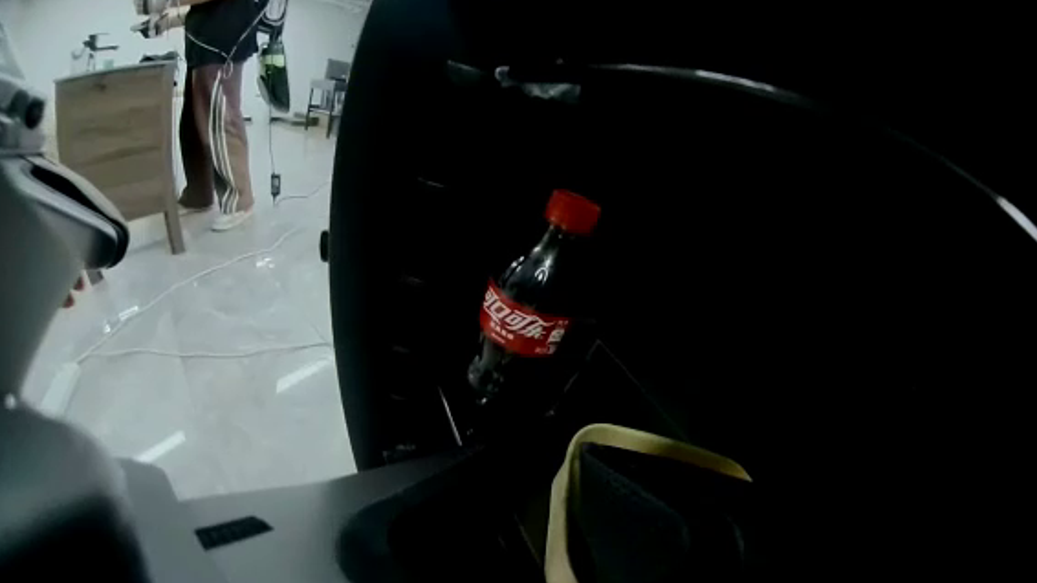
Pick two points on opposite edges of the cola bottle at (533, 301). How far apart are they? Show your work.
True size ≈ 5.2 cm
Opposite edges: (489, 283), (573, 318)
Size in the image = √((573 - 489)² + (318 - 283)²) = 91 px
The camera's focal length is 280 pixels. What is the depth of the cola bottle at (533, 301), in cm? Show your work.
Depth = focal length × true size / size in the image = 280 × 5.2 / 91 = 16.0 cm
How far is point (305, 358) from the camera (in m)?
0.611
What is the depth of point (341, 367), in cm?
20.6
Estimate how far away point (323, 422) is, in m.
0.512
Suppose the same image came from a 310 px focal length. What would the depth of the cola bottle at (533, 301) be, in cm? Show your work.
Depth = focal length × true size / size in the image = 310 × 5.2 / 91 = 17.7 cm
